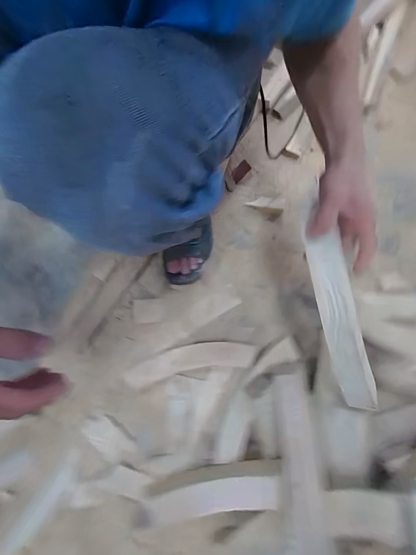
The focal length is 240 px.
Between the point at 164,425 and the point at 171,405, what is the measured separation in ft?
0.122

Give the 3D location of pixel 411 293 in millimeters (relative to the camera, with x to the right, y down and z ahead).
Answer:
(456, 36, 530)

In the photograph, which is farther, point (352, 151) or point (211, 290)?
point (211, 290)

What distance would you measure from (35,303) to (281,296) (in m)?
0.551

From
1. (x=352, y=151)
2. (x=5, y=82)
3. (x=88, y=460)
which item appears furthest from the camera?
(x=88, y=460)

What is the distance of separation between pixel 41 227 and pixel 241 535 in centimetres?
70.8

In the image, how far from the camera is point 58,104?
10.8 cm

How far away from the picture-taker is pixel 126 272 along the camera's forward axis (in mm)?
533

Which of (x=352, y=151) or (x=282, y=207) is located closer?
(x=352, y=151)

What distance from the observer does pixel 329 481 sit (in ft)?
1.161

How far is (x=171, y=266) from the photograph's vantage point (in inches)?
19.97

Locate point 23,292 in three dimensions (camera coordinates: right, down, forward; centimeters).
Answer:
(-41.0, 3.3, 52.6)

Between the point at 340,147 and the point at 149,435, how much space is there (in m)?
0.563

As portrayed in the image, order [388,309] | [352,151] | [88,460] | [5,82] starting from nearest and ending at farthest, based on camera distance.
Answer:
[5,82]
[352,151]
[88,460]
[388,309]

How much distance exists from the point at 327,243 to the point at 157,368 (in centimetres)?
39.0

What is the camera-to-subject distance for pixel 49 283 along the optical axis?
1.770ft

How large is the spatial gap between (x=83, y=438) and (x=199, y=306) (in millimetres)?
334

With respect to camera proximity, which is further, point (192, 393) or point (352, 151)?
point (192, 393)

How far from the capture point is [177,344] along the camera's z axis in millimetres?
496

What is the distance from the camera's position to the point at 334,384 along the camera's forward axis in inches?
17.56

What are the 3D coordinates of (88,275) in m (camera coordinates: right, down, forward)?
(-0.275, -0.004, 0.542)

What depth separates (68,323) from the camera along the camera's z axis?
20.12 inches

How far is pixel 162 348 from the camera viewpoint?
1.623 ft
